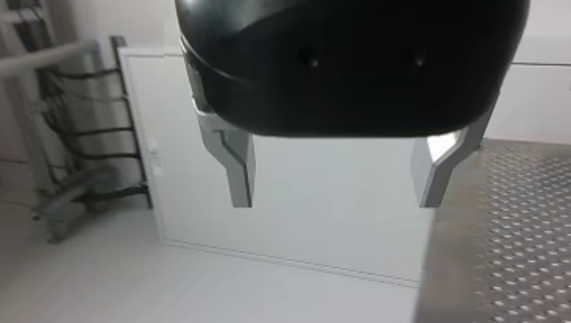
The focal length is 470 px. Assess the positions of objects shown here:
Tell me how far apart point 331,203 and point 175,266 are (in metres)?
0.60

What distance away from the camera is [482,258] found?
17.60 inches

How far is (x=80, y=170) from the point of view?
1.95 metres

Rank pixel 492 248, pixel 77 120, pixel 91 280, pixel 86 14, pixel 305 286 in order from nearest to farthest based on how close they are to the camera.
pixel 492 248
pixel 305 286
pixel 91 280
pixel 86 14
pixel 77 120

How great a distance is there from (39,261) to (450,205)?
63.44 inches

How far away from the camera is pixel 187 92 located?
1462 millimetres

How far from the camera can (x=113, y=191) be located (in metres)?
1.98

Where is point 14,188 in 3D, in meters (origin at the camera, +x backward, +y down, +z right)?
(-2.331, 0.129, -1.302)

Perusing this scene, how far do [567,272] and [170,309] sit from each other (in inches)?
48.33

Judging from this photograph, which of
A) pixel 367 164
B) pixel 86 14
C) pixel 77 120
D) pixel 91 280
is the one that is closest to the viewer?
pixel 367 164

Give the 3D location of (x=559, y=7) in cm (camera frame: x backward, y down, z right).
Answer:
(-107.3, -35.2, 62.4)

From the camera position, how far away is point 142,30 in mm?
1689

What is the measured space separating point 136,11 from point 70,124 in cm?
52.5

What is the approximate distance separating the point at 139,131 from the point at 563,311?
1.43 m

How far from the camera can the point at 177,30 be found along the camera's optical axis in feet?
5.41

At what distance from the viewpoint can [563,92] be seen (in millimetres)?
1091

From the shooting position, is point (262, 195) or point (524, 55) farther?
point (262, 195)

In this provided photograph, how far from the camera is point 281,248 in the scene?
5.181 ft

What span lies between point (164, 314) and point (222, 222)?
35.5cm

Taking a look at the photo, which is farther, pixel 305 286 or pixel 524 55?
pixel 305 286

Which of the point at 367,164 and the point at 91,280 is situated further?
the point at 91,280

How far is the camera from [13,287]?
1.59 metres

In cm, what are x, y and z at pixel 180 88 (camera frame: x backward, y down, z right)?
(-146.6, -22.4, -32.1)
